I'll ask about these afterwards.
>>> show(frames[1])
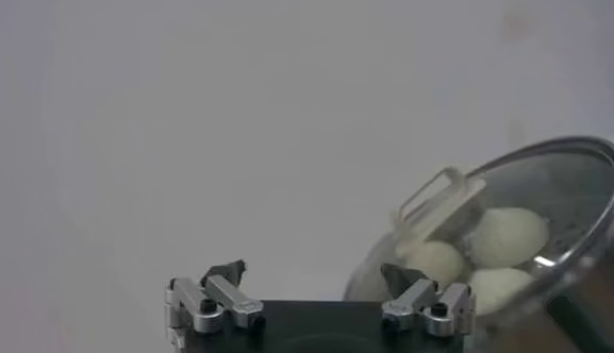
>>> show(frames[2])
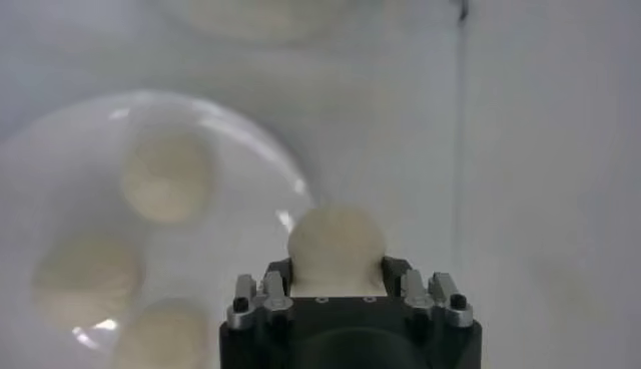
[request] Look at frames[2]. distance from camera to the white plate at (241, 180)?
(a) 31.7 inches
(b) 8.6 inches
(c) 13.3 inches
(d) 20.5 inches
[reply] c
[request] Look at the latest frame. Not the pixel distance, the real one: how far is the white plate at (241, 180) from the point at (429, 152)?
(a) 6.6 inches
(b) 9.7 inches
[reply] b
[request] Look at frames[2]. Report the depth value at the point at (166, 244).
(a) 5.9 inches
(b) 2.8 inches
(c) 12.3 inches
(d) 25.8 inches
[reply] c
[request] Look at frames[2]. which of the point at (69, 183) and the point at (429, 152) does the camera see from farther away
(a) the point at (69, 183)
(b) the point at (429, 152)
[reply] b
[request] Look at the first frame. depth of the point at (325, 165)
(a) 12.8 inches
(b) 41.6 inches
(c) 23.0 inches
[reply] c
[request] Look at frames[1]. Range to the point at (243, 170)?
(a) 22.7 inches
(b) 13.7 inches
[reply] a
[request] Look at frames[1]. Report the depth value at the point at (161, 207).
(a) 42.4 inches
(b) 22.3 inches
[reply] b
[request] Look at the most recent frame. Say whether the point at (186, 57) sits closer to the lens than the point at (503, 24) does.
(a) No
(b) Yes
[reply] b
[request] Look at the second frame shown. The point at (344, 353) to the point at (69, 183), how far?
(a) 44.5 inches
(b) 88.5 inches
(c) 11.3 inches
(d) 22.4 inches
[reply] c
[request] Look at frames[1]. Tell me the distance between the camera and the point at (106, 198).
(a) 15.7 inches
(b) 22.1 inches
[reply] b
